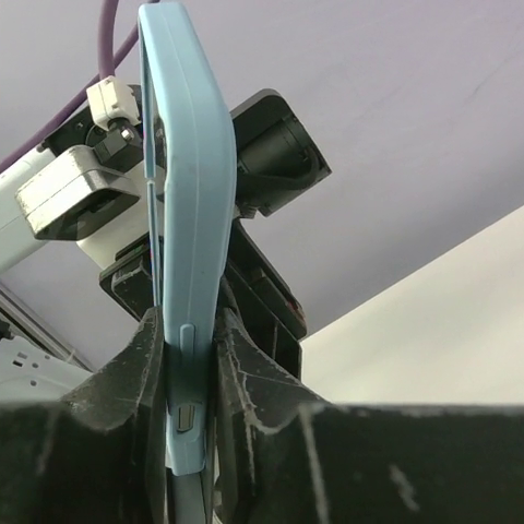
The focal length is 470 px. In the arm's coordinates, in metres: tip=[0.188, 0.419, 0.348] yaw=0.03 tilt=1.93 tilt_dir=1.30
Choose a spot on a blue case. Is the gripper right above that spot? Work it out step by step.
Blue case: pixel (190, 108)
Where the gripper would land: below the picture
Error right in the picture ≈ 0.042 m
Error up in the picture ≈ -0.035 m, ignoring height (the point only appears above the landing spot because of the viewpoint)
Picture right, in the arm's axes = (cos(yaw), sin(yaw)) = (cos(0.03), sin(0.03)) = (1.000, 0.030)
Picture up, in the arm's axes = (-sin(yaw), cos(yaw)) = (-0.030, 1.000)
Move = error right · picture right + error up · picture up = 0.042 · (1.000, 0.030) + (-0.035) · (-0.030, 1.000) = (0.043, -0.034) m
Goal = tip + move = (0.188, 0.419) + (0.043, -0.034) = (0.231, 0.385) m
Distance to move = √(0.043² + (-0.034)²) = 0.055 m
Lined up (within 0.02 m)? 0.055 ≥ 0.02, so no
